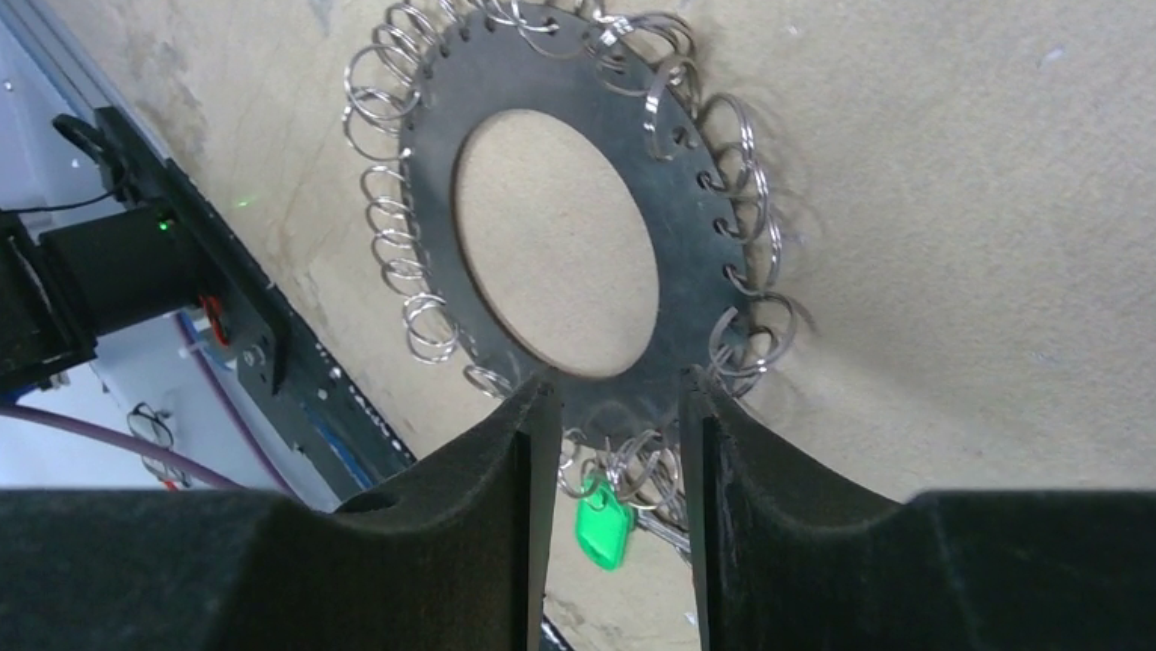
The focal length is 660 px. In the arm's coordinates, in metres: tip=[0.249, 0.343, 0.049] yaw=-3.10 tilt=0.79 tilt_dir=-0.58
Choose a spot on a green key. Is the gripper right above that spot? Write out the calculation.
Green key: pixel (602, 523)
Spot straight below the gripper: (701, 323)
Gap right in the picture ≈ -0.037 m
Gap up in the picture ≈ -0.095 m
Picture right, in the arm's axes = (cos(yaw), sin(yaw)) = (cos(-3.10), sin(-3.10)) = (-0.999, -0.042)
Picture up, in the arm's axes = (-sin(yaw), cos(yaw)) = (0.042, -0.999)
Move = gap right × picture right + gap up × picture up = -0.037 × (-0.999, -0.042) + (-0.095) × (0.042, -0.999) = (0.033, 0.096) m
New position = tip + move = (0.249, 0.343) + (0.033, 0.096) = (0.282, 0.439) m
Length of the move = √(0.033² + 0.096²) = 0.102 m
Lined up (within 0.02 m)? 0.102 ≥ 0.02, so no
